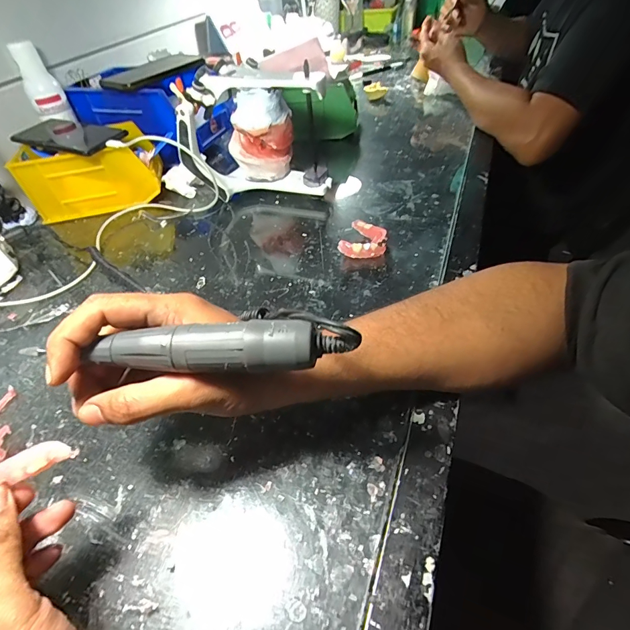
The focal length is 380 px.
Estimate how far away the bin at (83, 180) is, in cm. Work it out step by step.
Endpoints: (9, 173), (161, 177)
True size ≈ 21.9 cm
Apparent size = √((161 - 9)² + (177 - 173)²) = 152 px
Distance from the camera = focal length · true size / apparent size = 380 · 21.9 / 152 = 54.8 cm
